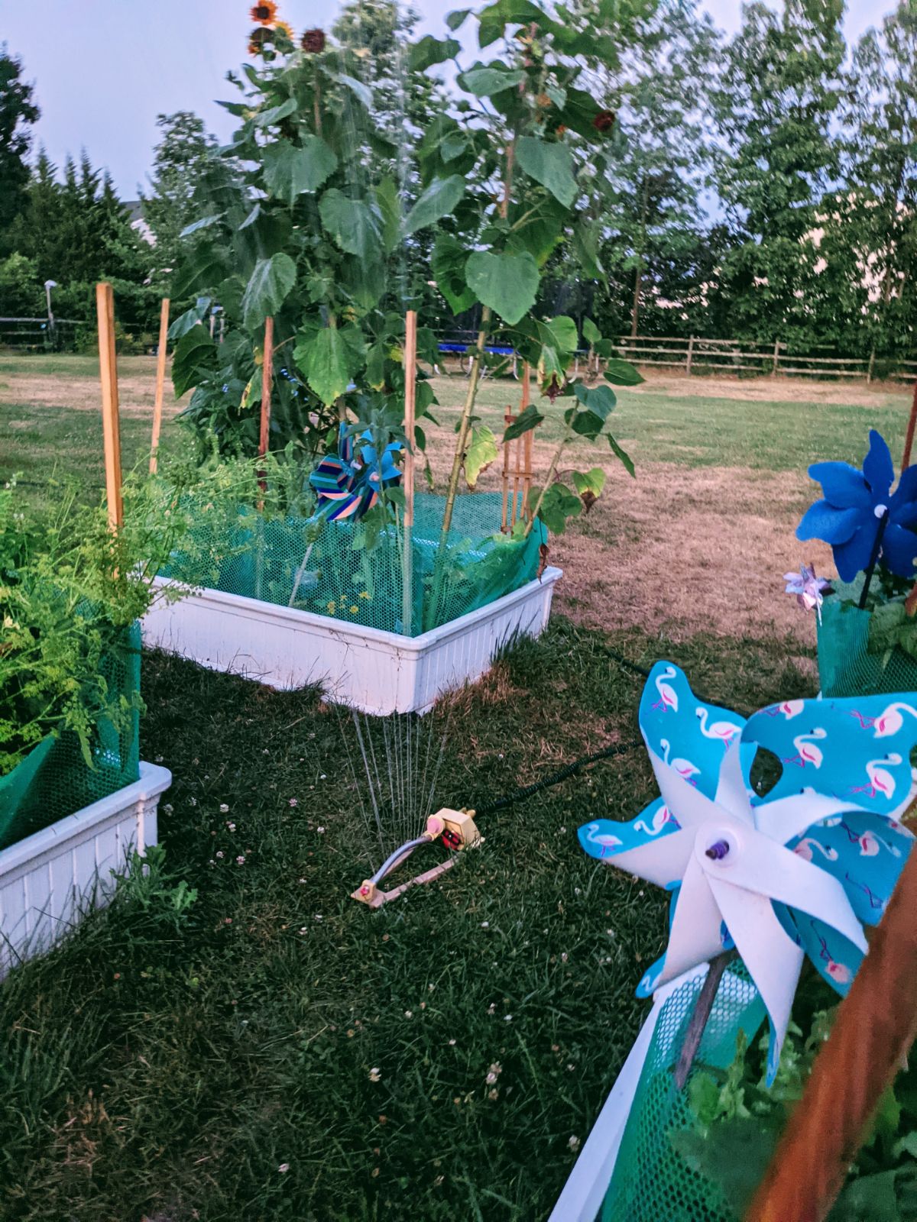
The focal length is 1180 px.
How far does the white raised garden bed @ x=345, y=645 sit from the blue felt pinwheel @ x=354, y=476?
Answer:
roughly 0.51 m
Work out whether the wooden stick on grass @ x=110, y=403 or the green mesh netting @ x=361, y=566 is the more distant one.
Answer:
The green mesh netting is the more distant one.
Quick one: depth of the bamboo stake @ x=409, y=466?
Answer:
Maybe 3.43 m.
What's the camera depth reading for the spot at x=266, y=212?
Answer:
It's roughly 3.39 m from the lens.
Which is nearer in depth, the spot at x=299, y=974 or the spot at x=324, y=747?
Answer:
Looks like the spot at x=299, y=974.
